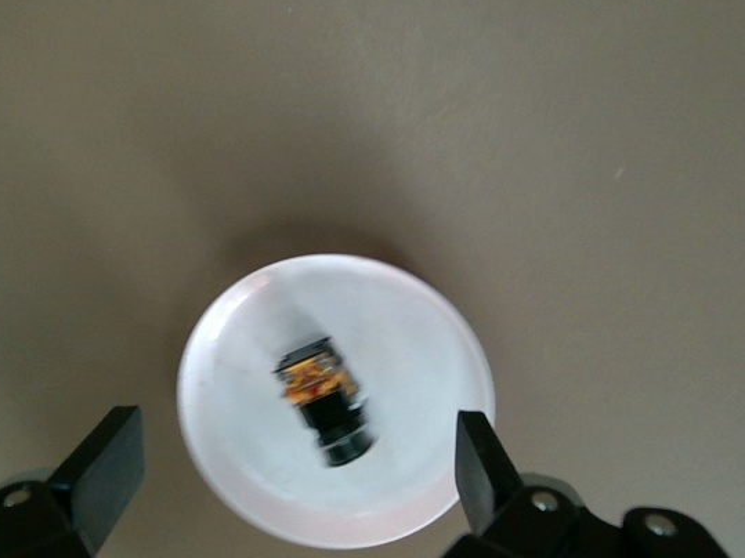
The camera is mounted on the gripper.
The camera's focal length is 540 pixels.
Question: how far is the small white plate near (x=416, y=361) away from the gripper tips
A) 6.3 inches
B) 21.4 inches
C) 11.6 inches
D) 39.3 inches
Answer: A

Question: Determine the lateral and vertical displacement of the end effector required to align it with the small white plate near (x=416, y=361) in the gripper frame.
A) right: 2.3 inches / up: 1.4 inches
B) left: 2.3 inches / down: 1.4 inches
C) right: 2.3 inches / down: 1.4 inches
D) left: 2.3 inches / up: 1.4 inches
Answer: C

